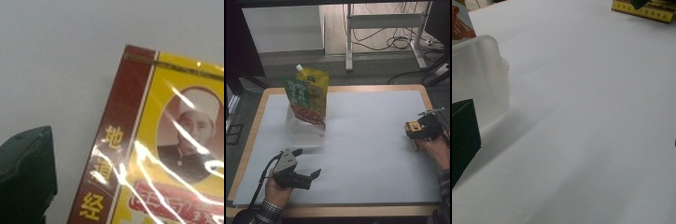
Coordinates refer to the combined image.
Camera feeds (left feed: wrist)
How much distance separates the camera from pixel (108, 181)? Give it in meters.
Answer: 0.09 meters
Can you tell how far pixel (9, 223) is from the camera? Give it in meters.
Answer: 0.07 meters
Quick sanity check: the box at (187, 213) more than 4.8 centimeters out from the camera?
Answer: yes
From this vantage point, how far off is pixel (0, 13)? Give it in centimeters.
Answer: 15 centimeters
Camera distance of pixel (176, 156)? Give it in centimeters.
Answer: 9 centimeters
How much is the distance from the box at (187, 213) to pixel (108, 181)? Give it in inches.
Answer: 1 inch
